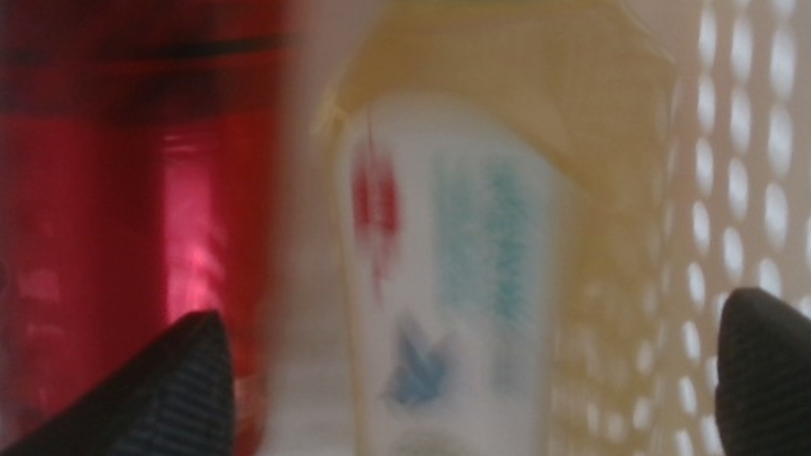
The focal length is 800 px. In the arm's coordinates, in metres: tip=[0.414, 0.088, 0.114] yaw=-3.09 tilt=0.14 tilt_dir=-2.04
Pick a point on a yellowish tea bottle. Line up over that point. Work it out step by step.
Yellowish tea bottle: at (490, 158)
Spot straight below the gripper: (451, 219)
Error right in the image ≈ 0.010 m
Error up in the image ≈ 0.015 m
Image right, in the arm's axes = (cos(yaw), sin(yaw)) = (cos(-3.09), sin(-3.09)) = (-0.999, -0.052)
Image up, in the arm's axes = (-sin(yaw), cos(yaw)) = (0.052, -0.999)
Move = error right × image right + error up × image up = 0.010 × (-0.999, -0.052) + 0.015 × (0.052, -0.999) = (-0.009, -0.016) m
Goal = tip + move = (0.414, 0.088) + (-0.009, -0.016) = (0.405, 0.072) m
Distance to move = √((-0.009)² + (-0.016)²) = 0.018 m
Lined up to begin with (within 0.02 m)? 0.018 < 0.02, so yes
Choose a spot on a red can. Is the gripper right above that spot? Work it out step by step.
Red can: at (135, 105)
Spot straight below the gripper: (451, 219)
Error right in the image ≈ -0.071 m
Error up in the image ≈ 0.029 m
Image right, in the arm's axes = (cos(yaw), sin(yaw)) = (cos(-3.09), sin(-3.09)) = (-0.999, -0.052)
Image up, in the arm's axes = (-sin(yaw), cos(yaw)) = (0.052, -0.999)
Move = error right × image right + error up × image up = -0.071 × (-0.999, -0.052) + 0.029 × (0.052, -0.999) = (0.072, -0.025) m
Goal = tip + move = (0.414, 0.088) + (0.072, -0.025) = (0.486, 0.063) m
Distance to move = √(0.072² + (-0.025)²) = 0.076 m
Lined up (within 0.02 m)? 0.076 ≥ 0.02, so no
